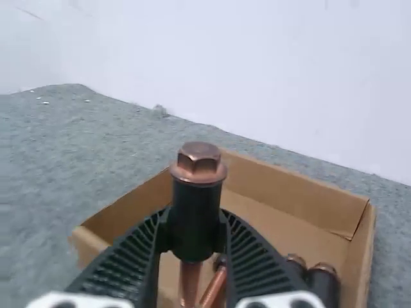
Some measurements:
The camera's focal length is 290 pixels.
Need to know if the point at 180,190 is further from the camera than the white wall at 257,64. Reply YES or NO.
NO.
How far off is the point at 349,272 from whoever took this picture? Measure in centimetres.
18.6
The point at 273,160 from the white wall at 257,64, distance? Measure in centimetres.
12.7
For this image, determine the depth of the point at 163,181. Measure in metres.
0.241
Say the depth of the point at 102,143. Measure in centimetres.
37.1
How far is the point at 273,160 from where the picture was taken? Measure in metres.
0.360
